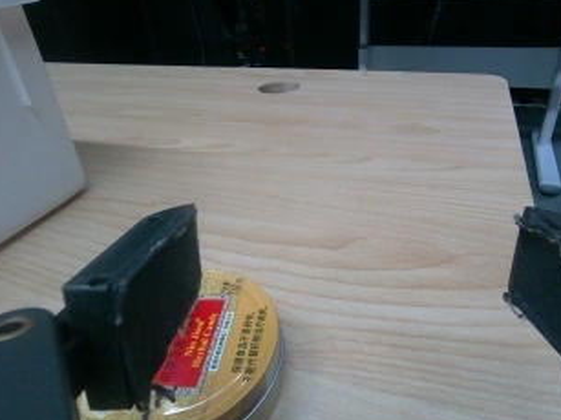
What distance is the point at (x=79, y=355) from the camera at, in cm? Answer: 6.6 cm or so.
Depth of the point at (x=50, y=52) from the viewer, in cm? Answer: Estimated at 209.6 cm.
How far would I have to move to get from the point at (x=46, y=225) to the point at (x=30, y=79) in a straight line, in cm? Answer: roughly 8.6 cm
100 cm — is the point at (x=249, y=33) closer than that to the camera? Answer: Nope.
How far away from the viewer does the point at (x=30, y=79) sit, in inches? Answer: I'd estimate 9.4 in.
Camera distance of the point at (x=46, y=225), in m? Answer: Estimated at 0.258 m.
